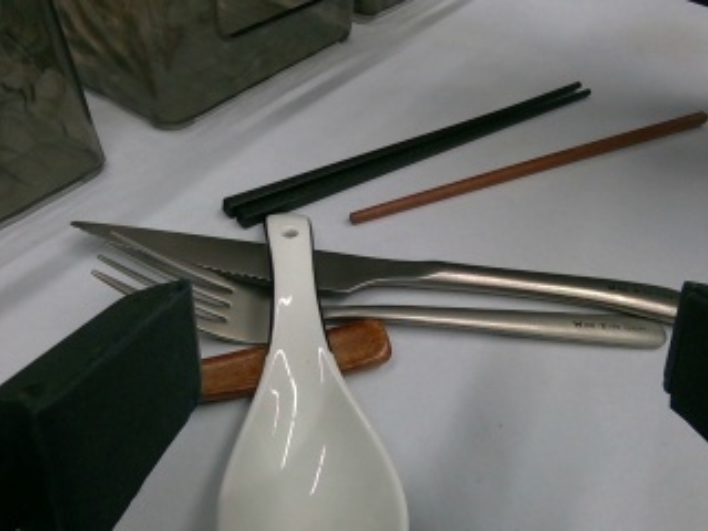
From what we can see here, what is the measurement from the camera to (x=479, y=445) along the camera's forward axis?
0.139 m

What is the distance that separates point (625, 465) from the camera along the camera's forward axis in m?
0.139

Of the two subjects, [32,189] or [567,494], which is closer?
[567,494]

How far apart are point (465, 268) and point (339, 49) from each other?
0.184 meters

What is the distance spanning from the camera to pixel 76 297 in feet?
0.530

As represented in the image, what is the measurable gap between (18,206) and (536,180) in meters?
0.215

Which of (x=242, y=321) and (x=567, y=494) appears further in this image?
(x=242, y=321)

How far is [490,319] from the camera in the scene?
6.50 inches

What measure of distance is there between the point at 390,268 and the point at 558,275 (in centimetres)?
6.7

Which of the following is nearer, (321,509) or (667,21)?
(321,509)

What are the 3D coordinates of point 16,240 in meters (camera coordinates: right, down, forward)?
(-0.117, -0.009, 0.175)

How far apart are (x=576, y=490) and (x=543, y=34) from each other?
333 mm

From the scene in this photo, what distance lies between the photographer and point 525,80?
29.8 centimetres

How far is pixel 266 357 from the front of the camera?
14.1cm

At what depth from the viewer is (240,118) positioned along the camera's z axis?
0.236 meters

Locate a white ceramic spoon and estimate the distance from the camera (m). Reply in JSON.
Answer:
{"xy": [302, 432], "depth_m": 0.126}

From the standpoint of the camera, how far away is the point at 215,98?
0.766ft

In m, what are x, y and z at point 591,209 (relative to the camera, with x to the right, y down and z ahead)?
(0.113, -0.027, 0.220)
